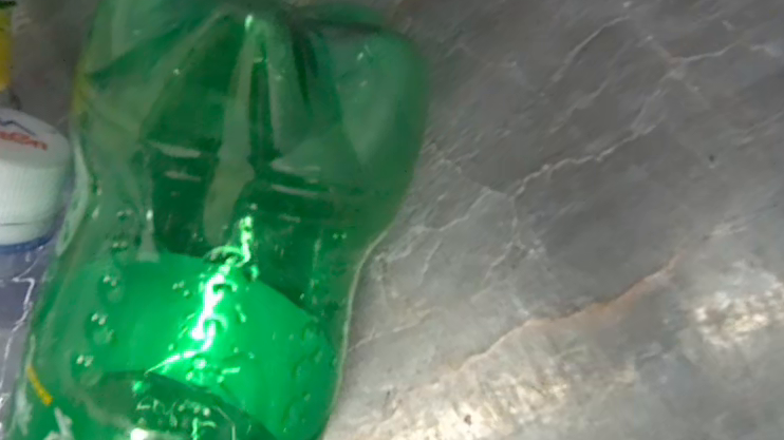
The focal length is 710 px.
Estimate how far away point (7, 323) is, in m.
0.146
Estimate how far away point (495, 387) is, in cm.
15.9
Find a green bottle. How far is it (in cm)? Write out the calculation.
Position in the image: (168, 278)
Edge pixels: (31, 329), (325, 424)
Size in pixels = sqrt((325 - 31)^2 + (424 - 329)^2) = 309 px
Physical size ≈ 5.3 cm
Distance = focal length * physical size / size in pixels = 710 * 5.3 / 309 = 12.2 cm
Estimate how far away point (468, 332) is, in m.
0.159
